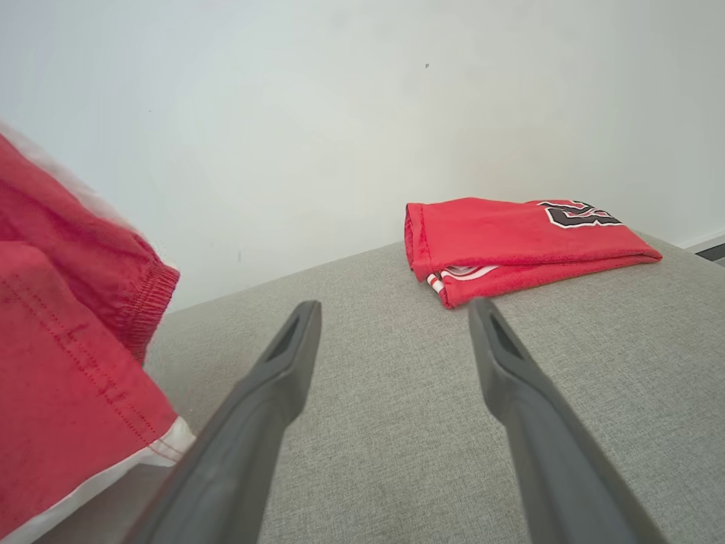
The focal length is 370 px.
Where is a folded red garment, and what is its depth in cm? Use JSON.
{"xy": [521, 234], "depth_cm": 35.7}
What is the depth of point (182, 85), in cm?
50.9
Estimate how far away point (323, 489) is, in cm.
20.6
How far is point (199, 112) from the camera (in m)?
0.53
